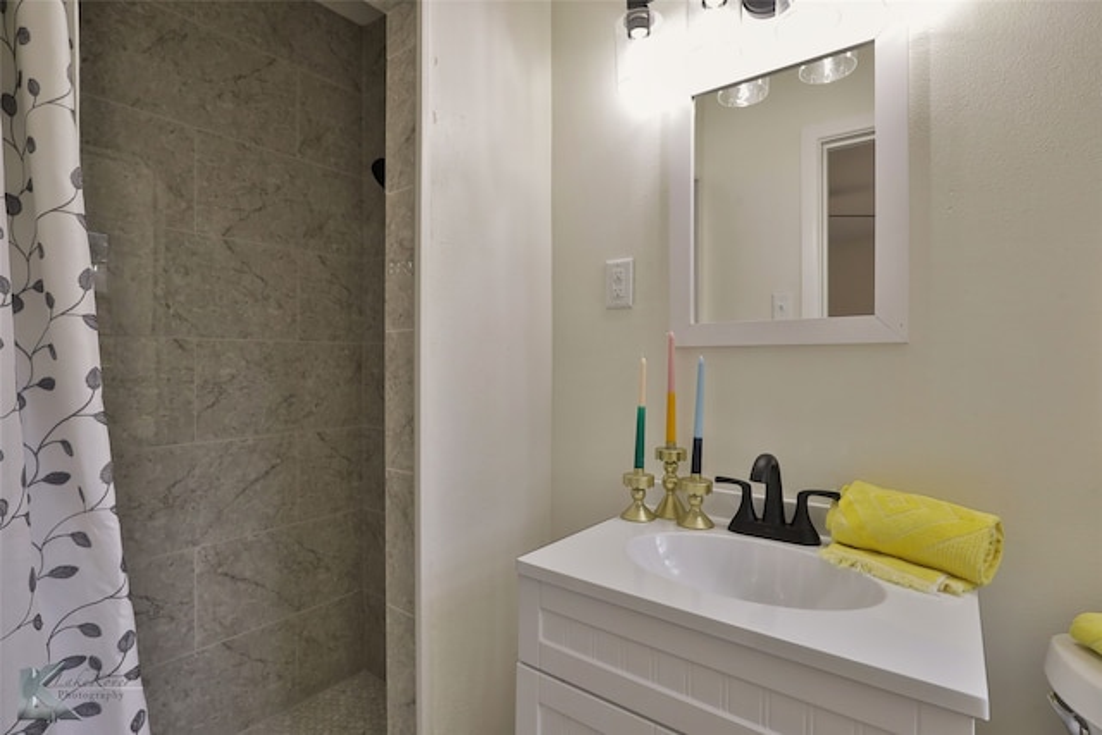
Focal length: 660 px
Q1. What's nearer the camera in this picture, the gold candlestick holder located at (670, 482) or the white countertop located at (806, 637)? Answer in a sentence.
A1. For the gold candlestick holder located at (670, 482) versus the white countertop located at (806, 637), closer to the camera is the white countertop.

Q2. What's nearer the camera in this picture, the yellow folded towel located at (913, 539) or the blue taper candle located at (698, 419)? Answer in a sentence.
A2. For the yellow folded towel located at (913, 539) versus the blue taper candle located at (698, 419), closer to the camera is the yellow folded towel.

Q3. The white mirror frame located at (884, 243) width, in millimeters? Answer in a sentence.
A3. The real width of the white mirror frame located at (884, 243) is roughly 534 millimeters.

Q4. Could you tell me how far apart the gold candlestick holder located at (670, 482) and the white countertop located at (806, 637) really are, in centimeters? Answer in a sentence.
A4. A string stretched from the gold candlestick holder located at (670, 482) to the white countertop located at (806, 637) would measure 49.3 centimeters.

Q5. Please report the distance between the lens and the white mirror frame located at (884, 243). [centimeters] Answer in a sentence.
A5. In camera coordinates, the white mirror frame located at (884, 243) has a depth of 115.9 centimeters.

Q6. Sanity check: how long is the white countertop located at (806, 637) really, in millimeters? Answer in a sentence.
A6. The object referred to as the white countertop located at (806, 637) is roughly 638 millimeters long.

